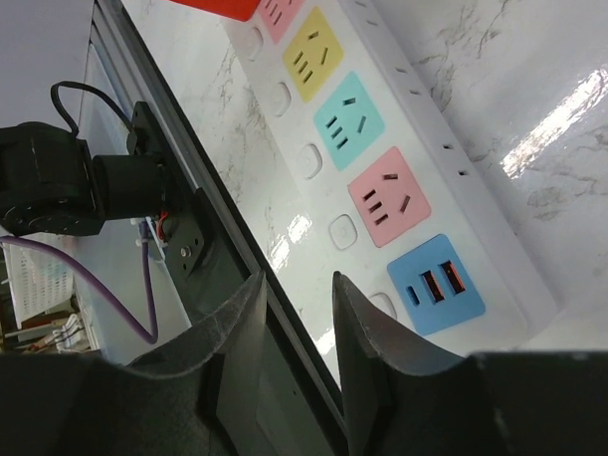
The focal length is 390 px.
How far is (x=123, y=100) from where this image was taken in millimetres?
479

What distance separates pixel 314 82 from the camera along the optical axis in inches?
7.64

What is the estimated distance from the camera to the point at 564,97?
14.2cm

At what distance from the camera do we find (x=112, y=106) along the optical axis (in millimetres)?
420

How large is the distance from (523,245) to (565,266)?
0.02 meters

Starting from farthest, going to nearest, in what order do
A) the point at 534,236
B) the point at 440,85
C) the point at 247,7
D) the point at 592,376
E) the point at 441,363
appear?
the point at 247,7, the point at 440,85, the point at 534,236, the point at 441,363, the point at 592,376

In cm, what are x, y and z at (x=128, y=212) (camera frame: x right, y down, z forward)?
(-16.4, -1.4, 36.4)

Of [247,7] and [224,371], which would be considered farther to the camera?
[247,7]

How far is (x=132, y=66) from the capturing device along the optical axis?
1.467 ft

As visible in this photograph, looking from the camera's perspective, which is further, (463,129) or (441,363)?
(463,129)

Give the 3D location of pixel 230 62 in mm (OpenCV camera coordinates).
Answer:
(-57, -129, 301)

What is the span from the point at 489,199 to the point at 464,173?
1.5cm

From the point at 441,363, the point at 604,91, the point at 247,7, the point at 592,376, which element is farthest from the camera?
the point at 247,7

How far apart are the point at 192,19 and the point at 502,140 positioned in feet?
0.95

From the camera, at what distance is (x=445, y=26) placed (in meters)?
0.17

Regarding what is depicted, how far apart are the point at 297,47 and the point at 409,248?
118 mm

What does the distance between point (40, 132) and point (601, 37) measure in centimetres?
35.3

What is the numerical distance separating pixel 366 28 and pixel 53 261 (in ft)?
2.55

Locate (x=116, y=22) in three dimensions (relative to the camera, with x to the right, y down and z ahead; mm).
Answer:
(-232, -255, 478)

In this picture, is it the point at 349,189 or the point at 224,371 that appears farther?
the point at 349,189

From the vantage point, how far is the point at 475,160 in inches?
6.67

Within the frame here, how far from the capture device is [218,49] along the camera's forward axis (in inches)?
12.28

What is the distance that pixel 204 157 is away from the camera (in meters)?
0.35
